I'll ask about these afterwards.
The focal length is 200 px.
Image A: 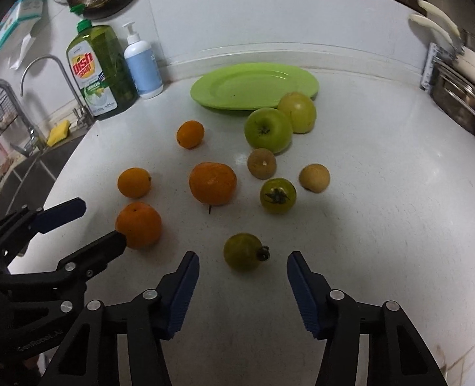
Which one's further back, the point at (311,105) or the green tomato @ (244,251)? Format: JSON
{"result": "point at (311,105)"}

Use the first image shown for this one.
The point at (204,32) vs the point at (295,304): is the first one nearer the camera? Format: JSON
{"result": false}

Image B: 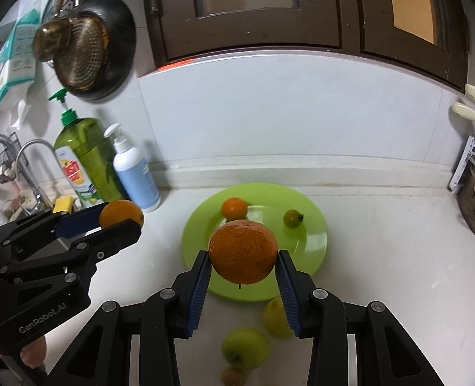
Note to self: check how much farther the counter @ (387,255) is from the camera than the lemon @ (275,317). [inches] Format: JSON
{"result_in": 2.6}

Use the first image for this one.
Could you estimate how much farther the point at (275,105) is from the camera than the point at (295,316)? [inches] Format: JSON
{"result_in": 5.1}

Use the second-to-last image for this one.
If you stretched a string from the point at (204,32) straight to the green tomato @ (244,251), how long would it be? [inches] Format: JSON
{"result_in": 18.2}

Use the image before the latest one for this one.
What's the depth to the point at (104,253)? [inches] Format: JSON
{"result_in": 4.2}

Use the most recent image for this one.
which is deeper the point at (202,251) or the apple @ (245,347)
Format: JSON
{"result": "apple @ (245,347)"}

